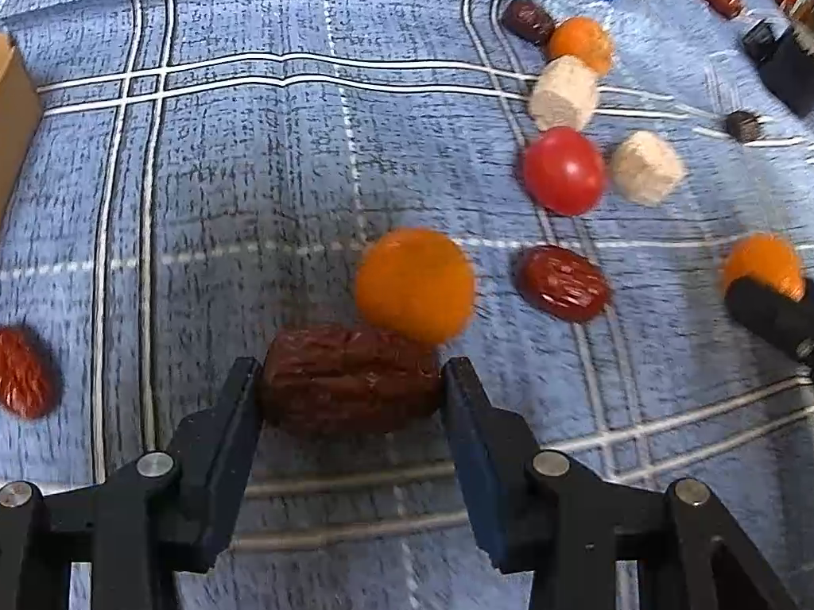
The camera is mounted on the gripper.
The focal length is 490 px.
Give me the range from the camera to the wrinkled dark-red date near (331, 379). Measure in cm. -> It's about 10.5 cm away.
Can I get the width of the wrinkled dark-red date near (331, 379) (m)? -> About 0.025 m.
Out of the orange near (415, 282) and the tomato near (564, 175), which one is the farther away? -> The tomato, by depth.
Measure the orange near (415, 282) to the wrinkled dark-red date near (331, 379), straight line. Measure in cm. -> They're about 3.6 cm apart.
